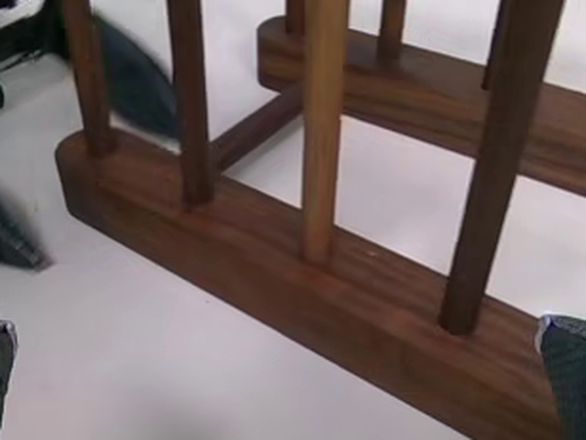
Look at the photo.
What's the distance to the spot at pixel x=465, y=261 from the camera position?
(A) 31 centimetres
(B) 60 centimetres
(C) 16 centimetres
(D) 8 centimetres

(C) 16 centimetres

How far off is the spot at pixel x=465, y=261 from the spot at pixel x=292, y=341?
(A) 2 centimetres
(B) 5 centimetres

(B) 5 centimetres

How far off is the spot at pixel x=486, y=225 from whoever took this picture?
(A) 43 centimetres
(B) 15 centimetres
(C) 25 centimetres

(B) 15 centimetres

